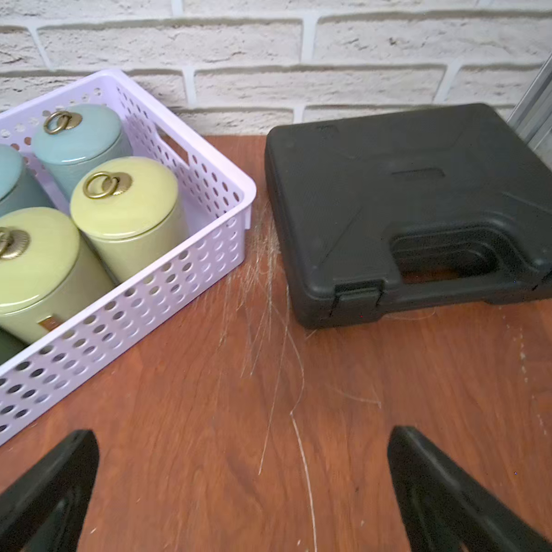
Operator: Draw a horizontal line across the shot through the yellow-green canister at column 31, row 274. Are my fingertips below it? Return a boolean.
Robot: true
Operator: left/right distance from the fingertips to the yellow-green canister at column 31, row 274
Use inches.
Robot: 5.6 in left
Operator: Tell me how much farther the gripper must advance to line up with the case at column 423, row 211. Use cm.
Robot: about 17.3 cm
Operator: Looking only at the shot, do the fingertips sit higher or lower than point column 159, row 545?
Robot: higher
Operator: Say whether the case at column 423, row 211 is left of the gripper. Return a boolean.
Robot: false
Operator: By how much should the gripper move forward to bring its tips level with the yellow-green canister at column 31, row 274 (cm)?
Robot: about 11.8 cm
